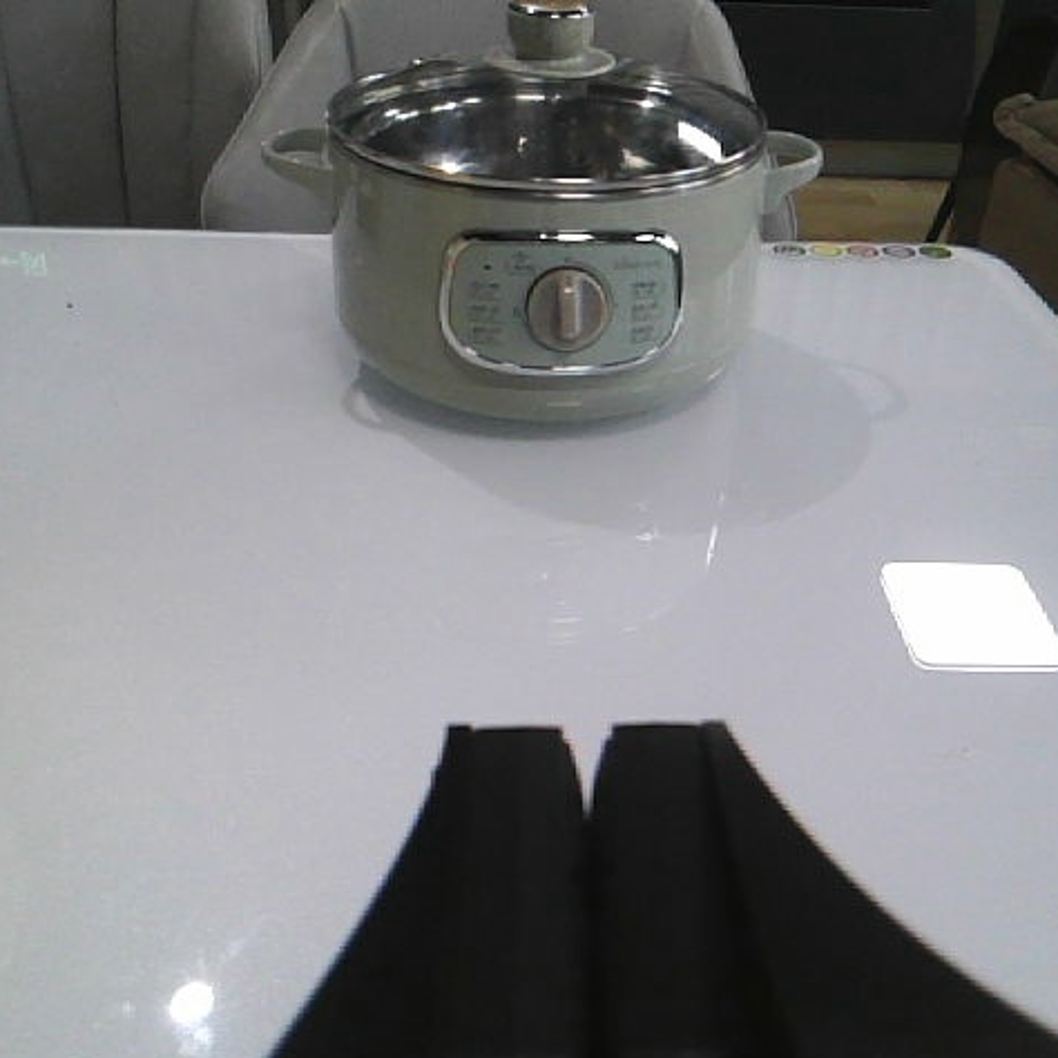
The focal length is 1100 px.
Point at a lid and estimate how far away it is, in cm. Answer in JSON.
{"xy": [550, 117], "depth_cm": 56.6}
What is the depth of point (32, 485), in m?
0.547
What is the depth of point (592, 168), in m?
0.530
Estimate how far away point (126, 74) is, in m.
1.352
